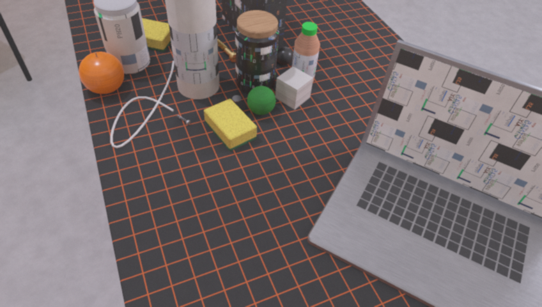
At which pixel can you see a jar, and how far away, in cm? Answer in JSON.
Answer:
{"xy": [123, 32], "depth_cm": 81.5}

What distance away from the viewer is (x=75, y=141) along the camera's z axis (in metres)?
2.004

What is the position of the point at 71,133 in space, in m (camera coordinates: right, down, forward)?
(-0.979, -0.096, 2.032)

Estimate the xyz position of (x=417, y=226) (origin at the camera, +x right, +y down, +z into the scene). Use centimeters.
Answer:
(23.6, 11.7, 67.1)

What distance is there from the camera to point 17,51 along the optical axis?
212.6 cm

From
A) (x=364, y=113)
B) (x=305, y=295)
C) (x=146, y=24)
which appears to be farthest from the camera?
(x=146, y=24)

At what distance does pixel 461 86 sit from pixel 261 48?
0.355 m

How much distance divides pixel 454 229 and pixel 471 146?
137 millimetres

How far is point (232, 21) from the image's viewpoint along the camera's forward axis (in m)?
1.015

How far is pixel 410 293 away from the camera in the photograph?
1.969 ft

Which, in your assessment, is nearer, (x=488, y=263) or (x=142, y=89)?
(x=488, y=263)

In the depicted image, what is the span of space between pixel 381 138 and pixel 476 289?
0.939ft

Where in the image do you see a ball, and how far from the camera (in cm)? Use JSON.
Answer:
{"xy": [284, 55], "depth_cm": 91.8}

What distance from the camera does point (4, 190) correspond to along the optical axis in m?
1.796

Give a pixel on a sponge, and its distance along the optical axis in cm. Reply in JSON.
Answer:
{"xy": [230, 124], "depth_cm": 76.8}

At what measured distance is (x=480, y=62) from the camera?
261.7 cm

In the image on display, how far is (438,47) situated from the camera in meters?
2.701

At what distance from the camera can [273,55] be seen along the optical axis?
0.813m

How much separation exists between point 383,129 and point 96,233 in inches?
53.79
